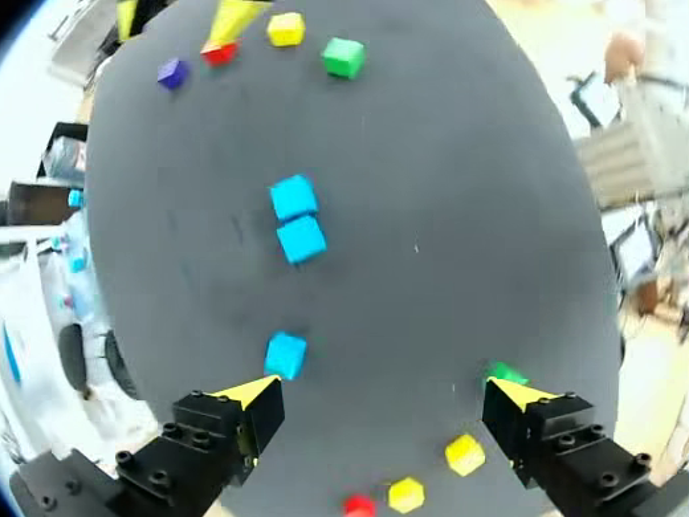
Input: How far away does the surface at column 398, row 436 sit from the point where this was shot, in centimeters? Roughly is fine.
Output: ~26 centimeters.
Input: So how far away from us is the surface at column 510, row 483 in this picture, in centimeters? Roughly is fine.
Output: ~24 centimeters.
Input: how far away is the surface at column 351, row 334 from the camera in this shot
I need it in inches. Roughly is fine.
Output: ~10 inches.
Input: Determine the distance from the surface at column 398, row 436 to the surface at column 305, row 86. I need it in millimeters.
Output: ~398 millimeters.
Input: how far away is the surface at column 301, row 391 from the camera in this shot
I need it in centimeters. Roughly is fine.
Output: ~27 centimeters.
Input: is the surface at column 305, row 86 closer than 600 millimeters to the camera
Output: Yes.
